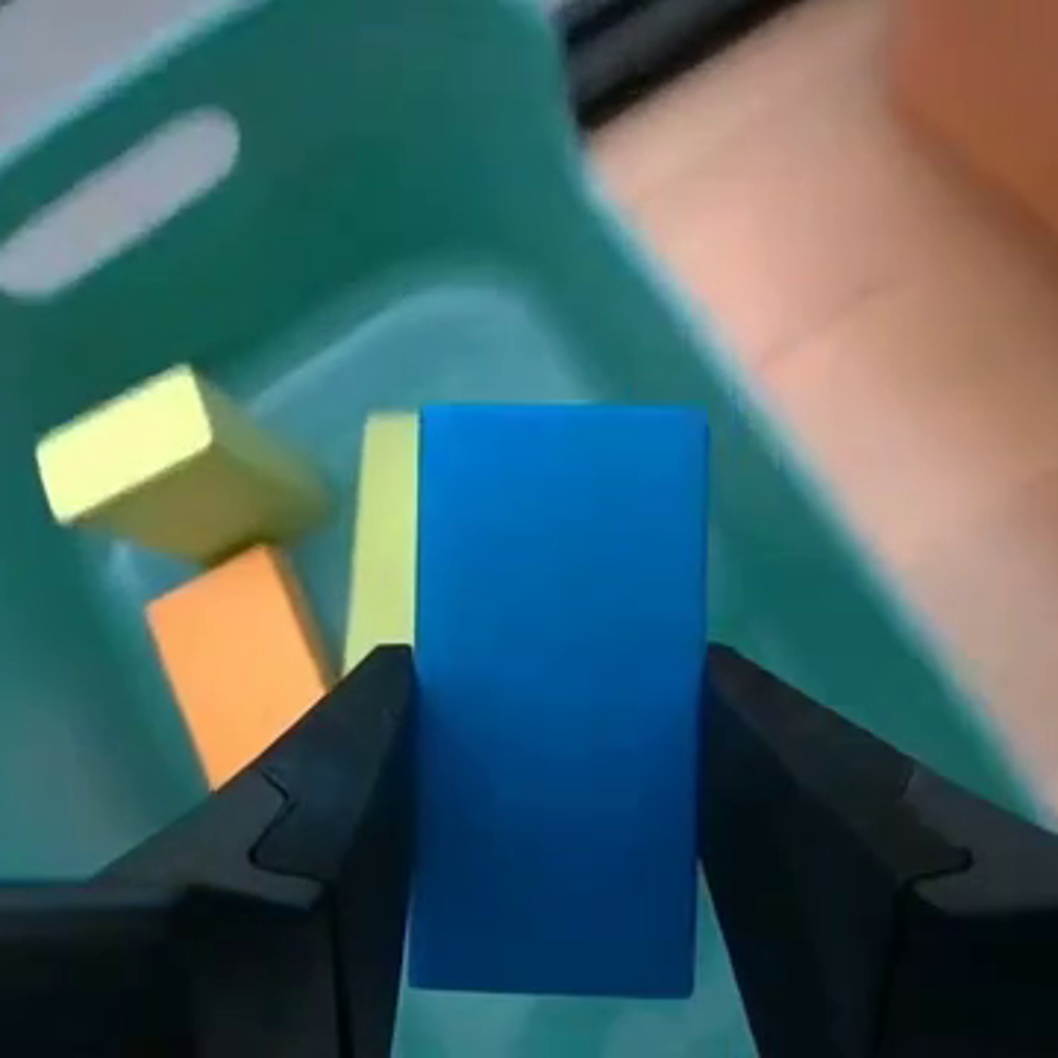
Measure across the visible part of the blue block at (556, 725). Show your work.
Actual size ≈ 6.0 cm
Endpoints: (555, 994), (558, 406)
Apparent size = √((558 − 555)² + (994 − 406)²) = 588 px
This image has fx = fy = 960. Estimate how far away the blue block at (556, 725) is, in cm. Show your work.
Depth = focal length × actual size ÷ apparent size = 960 × 6.0 ÷ 588 = 9.8 cm
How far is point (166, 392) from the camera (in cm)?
14.8
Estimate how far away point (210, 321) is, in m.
0.190
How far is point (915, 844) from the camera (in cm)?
6.2
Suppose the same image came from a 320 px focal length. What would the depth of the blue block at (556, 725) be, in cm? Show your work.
Depth = focal length × actual size ÷ apparent size = 320 × 6.0 ÷ 588 = 3.3 cm
